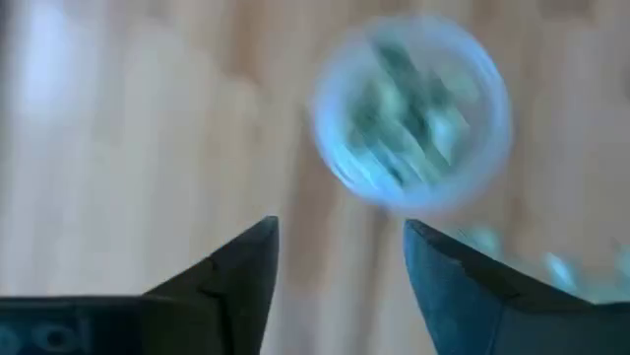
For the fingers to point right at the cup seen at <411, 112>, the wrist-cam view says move up.
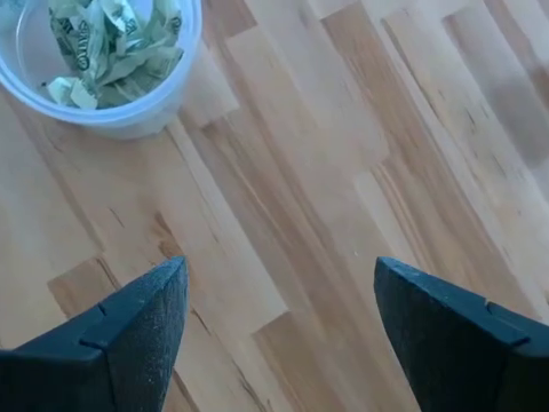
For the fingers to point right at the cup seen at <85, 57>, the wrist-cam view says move up.
